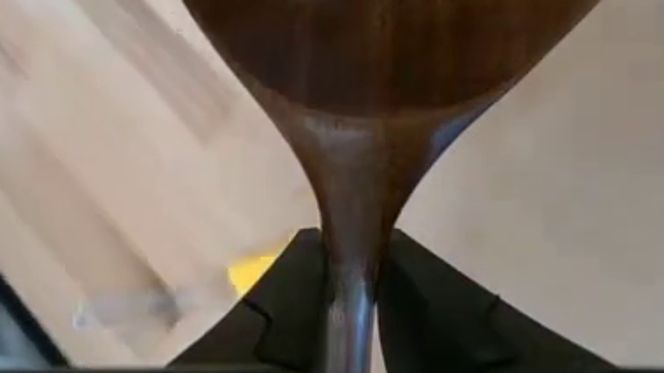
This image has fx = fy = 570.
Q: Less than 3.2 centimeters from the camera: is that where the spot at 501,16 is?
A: No.
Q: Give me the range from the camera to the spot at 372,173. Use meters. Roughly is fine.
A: Looks like 0.08 meters.
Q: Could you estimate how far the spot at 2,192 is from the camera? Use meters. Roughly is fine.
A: Around 0.31 meters.
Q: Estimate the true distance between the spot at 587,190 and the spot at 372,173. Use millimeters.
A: It comes to 106 millimeters.
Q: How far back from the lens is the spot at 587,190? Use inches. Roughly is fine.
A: Maybe 6 inches.
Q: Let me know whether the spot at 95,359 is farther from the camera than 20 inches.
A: No.
